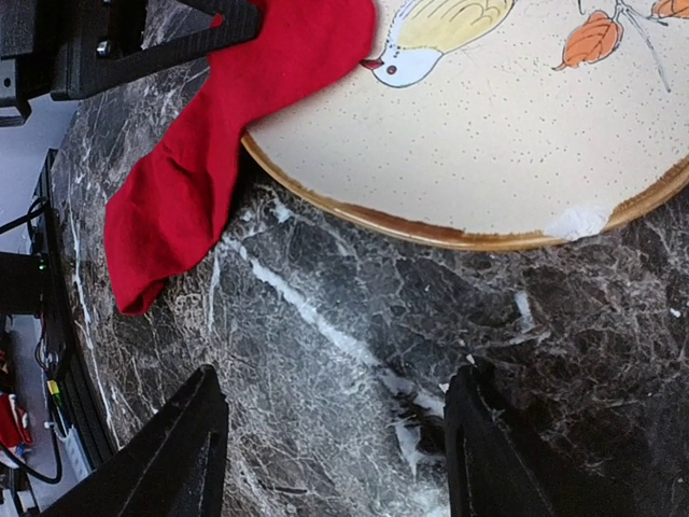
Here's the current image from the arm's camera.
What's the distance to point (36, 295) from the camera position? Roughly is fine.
About 28 centimetres
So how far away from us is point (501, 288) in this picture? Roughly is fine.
About 10 centimetres
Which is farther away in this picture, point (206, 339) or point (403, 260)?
Point (206, 339)
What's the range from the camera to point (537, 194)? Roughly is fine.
About 8 centimetres
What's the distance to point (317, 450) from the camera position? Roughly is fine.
About 13 centimetres
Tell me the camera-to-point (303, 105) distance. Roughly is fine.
About 12 centimetres
